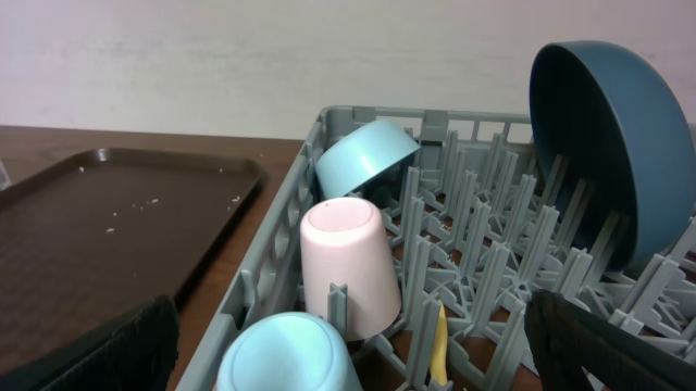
[INFO] the dark brown serving tray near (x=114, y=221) left-right relation to gripper: left
[INFO] the cup near (x=346, y=253) depth along approach from the gripper tips: 11.7 cm
[INFO] approach-axis distance from fingertips to the dark brown serving tray: 28.0 cm
